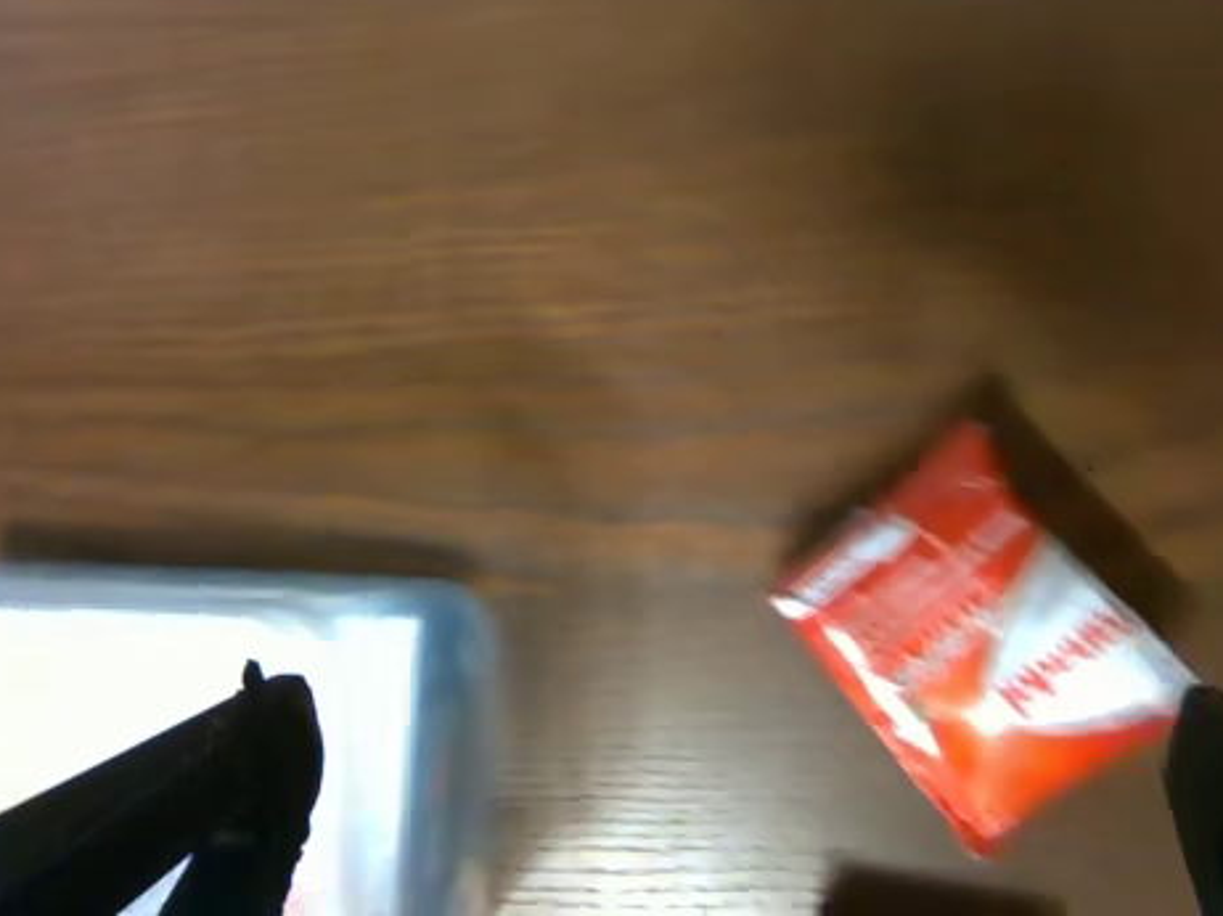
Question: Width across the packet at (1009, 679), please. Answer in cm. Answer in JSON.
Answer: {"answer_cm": 8.1}

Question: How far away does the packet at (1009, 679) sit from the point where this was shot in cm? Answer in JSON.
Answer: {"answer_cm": 20.4}

